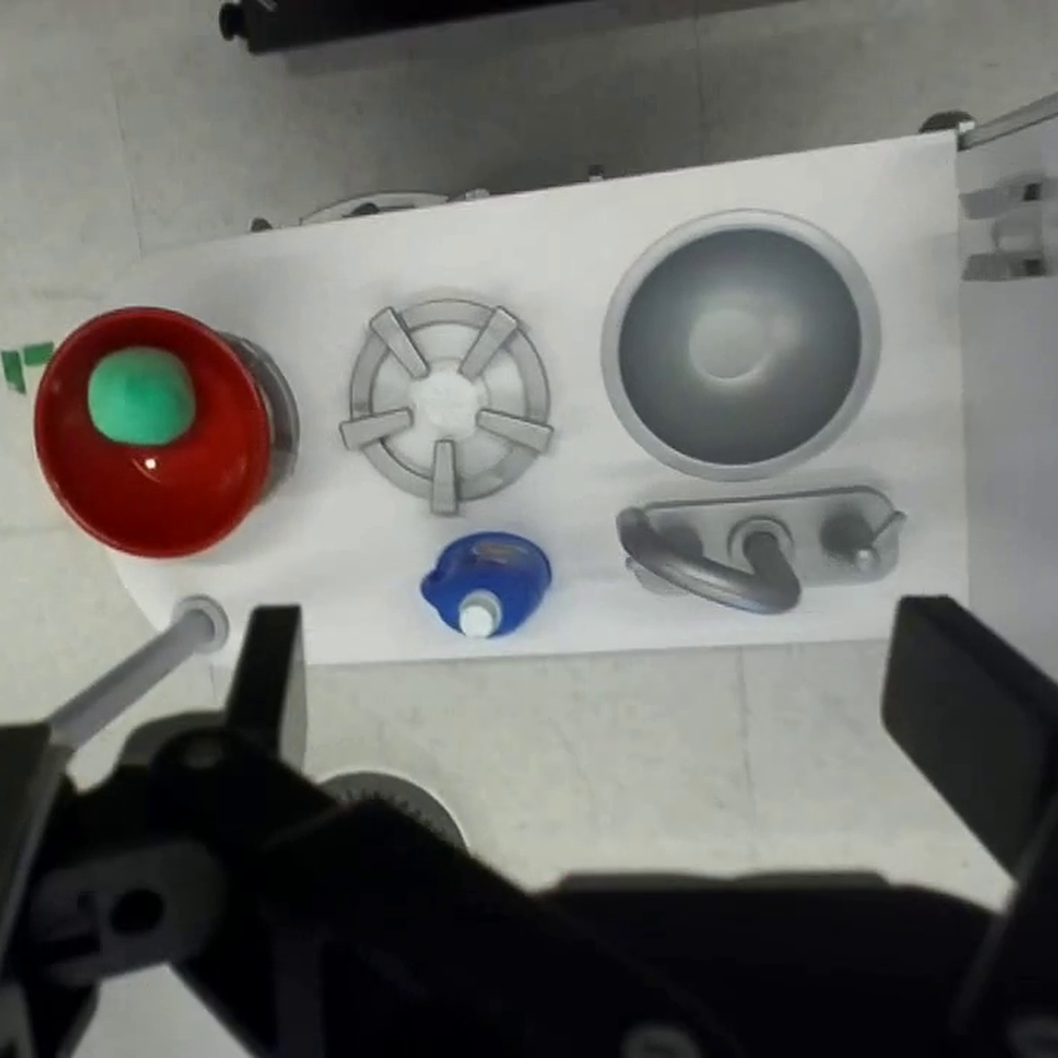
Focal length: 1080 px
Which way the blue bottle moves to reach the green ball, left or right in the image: left.
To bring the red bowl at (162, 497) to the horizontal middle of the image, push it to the right.
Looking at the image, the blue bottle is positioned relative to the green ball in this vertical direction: down.
